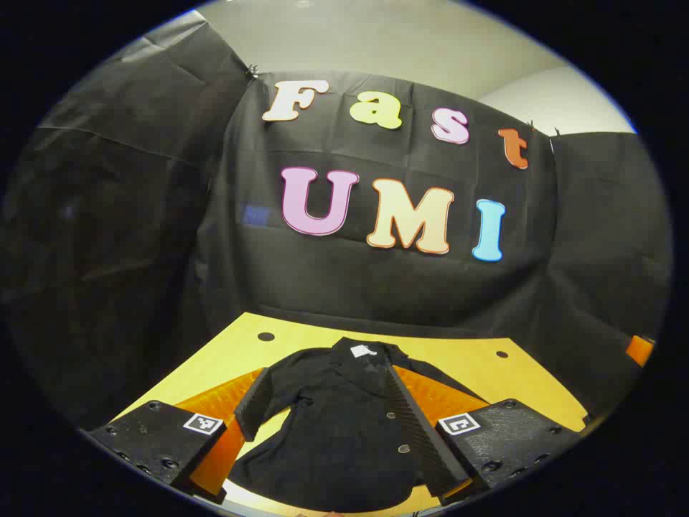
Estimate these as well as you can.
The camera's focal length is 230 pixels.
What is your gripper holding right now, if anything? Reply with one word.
Nothing
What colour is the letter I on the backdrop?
The letter I is light blue.
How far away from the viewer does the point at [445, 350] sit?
I'd estimate 25.5 in.
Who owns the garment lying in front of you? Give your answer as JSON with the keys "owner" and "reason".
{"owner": null, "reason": "The photo can't show who owns the garment."}
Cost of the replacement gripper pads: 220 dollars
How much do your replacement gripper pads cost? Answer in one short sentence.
The replacement gripper pads cost 220 dollars.
